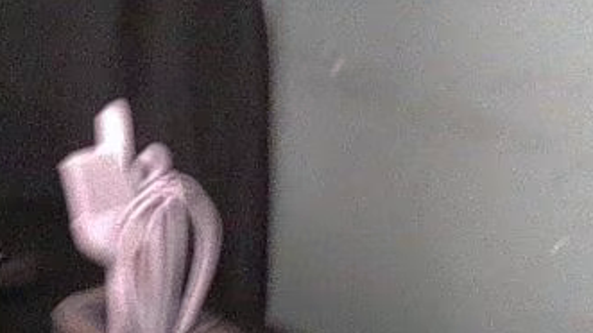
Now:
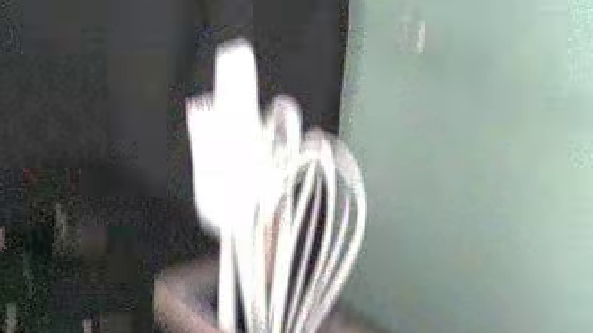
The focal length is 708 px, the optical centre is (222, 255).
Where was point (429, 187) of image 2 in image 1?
[355, 207]
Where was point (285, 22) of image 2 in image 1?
[213, 65]
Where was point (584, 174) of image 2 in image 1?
[485, 186]
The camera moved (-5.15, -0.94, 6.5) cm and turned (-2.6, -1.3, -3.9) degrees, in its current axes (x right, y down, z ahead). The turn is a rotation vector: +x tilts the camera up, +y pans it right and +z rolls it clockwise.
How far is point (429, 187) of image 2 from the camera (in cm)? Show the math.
Match in image 1: (355, 207)
Lens distortion: small
Corrected for the turn = (355, 207) rotated by (2.6, 1.3, 3.9) degrees = (376, 184)
Shift in x = 376 − 429 = -53 px
Pixels from centre = 376 − 222 = 154 px
Depth = (focal length × move right − pixels from centre × move ahead) ÷ shift = (708 × (-5.15) − 154 × 6.5) ÷ (-53) = (-3646.2 − 1001) ÷ (-53) = -4647.2 ÷ (-53) = 87.7 cm
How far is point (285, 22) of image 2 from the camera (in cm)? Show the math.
Match in image 1: (213, 65)
Lens distortion: small
Corrected for the turn = (213, 65) rotated by (2.6, 1.3, 3.9) degrees = (243, 30)
Shift in x = 243 − 285 = -42 px
Pixels from centre = 243 − 222 = 21 px
Depth = (focal length × move right − pixels from centre × move ahead) ÷ shift = (708 × (-5.15) − 21 × 6.5) ÷ (-42) = (-3646.2 − 136.5) ÷ (-42) = -3782.7 ÷ (-42) = 90.1 cm
